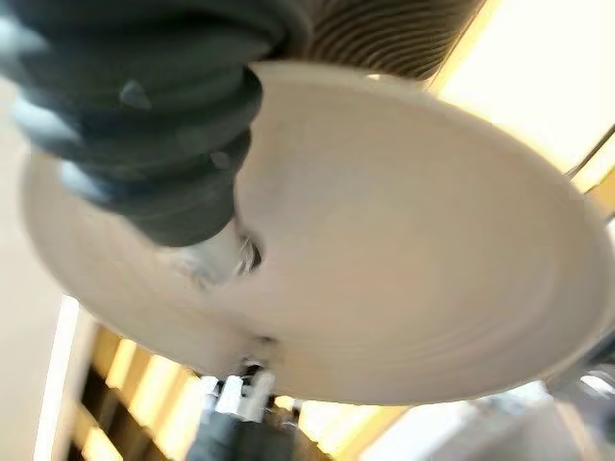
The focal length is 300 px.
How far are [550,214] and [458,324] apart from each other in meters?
0.08

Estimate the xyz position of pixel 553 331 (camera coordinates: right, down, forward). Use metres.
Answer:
(0.096, 0.032, 0.112)

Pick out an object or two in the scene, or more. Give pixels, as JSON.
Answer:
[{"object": "plate", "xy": [404, 259]}]

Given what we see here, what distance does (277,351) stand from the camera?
208 millimetres

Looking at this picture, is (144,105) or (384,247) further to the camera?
(384,247)

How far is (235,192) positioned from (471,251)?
0.09m

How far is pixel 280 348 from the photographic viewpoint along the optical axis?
0.21 m

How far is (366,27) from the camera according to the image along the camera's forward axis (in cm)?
9.7

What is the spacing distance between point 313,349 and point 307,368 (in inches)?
0.52

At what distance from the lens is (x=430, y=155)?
3.35 inches

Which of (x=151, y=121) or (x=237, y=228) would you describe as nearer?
(x=151, y=121)

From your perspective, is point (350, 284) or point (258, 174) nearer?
point (258, 174)

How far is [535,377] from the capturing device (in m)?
0.12

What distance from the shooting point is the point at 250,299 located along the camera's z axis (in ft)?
0.61

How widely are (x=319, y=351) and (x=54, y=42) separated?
0.653 feet

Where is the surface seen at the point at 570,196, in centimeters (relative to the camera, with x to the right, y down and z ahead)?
(6.9, -1.2, 7.5)

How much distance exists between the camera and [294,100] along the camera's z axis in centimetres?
7.6

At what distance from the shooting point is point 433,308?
0.497 ft
